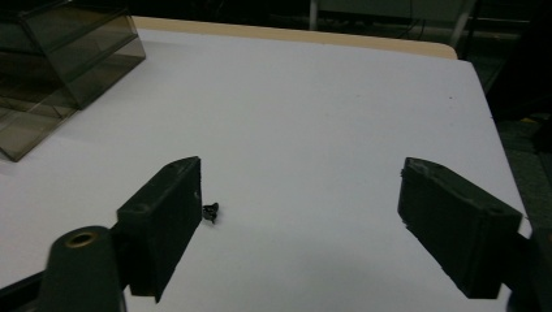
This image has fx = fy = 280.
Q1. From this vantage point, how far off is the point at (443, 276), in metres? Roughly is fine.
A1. 0.18

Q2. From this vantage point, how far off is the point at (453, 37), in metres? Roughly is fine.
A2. 1.46

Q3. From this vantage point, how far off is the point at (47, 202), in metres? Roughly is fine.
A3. 0.24

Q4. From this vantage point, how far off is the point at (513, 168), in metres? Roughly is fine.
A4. 1.04

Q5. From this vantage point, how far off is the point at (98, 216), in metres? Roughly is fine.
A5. 0.23

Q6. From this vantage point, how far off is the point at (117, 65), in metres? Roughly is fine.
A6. 0.36

